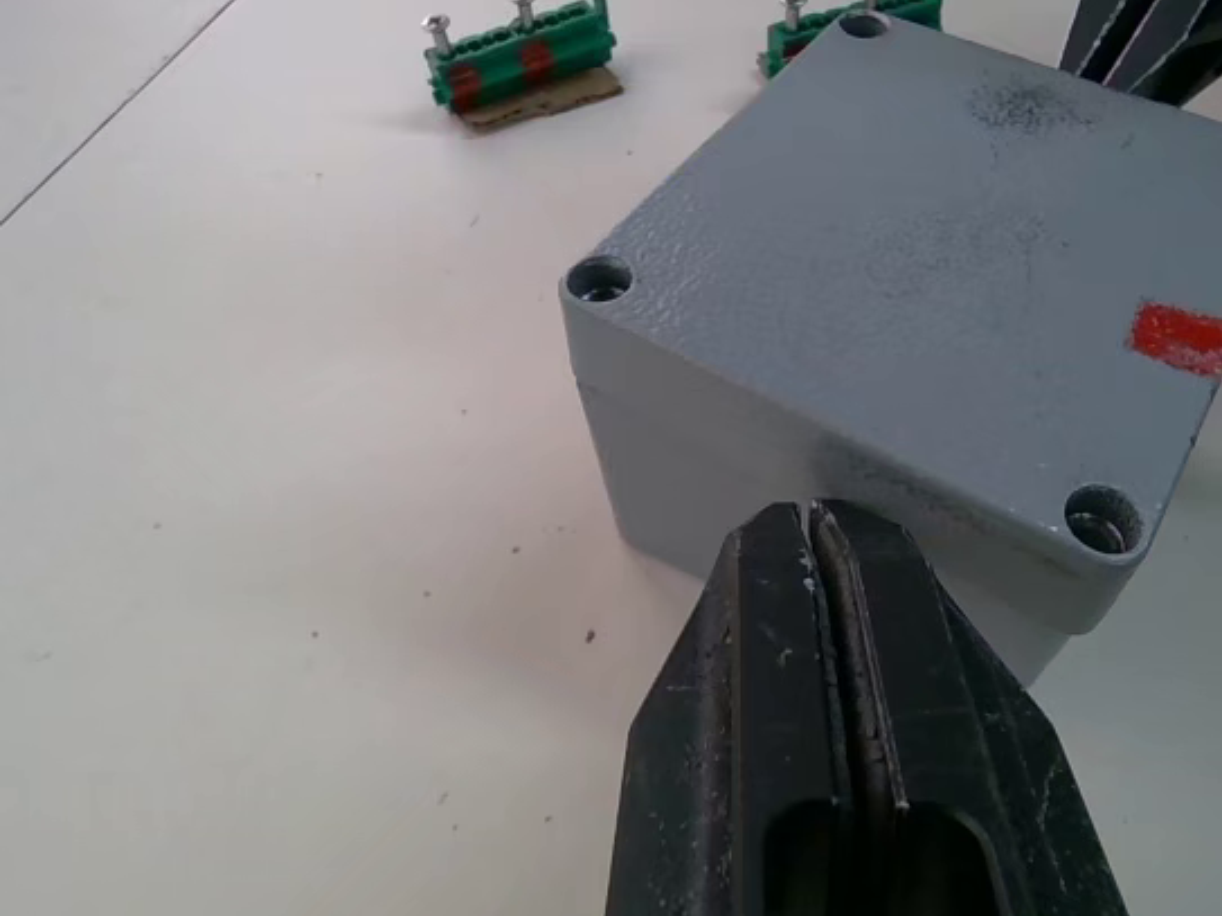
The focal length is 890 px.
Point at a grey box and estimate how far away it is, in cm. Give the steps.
Location: (941, 293)
Opposite edges: (610, 234), (1198, 426)
Size in pixels = √((1198 - 610)² + (426 - 234)²) = 619 px
Actual size ≈ 7.0 cm
Depth = focal length × actual size / size in pixels = 890 × 7.0 / 619 = 10.1 cm
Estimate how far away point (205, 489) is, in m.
0.158
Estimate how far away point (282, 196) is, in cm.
20.7
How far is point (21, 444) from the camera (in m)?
0.166
